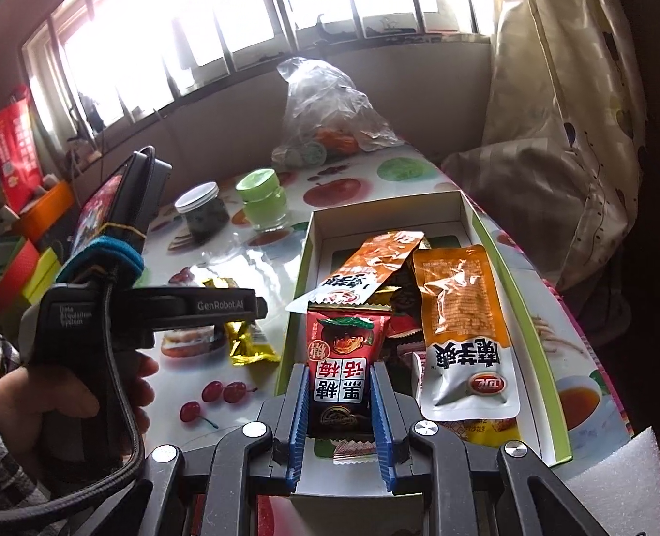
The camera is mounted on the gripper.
What distance separates the point at 158,147 from the camera?
A. 856 millimeters
B. 577 millimeters
B
The point at 116,421 or the point at 415,219, which one's closer?
A. the point at 415,219
B. the point at 116,421
B
If you measured from the camera, would the point at 305,136 or the point at 127,294 be closer?
A. the point at 127,294
B. the point at 305,136
A
Need the closer of the point at 384,433 and the point at 372,130 to the camera.
A. the point at 372,130
B. the point at 384,433
B
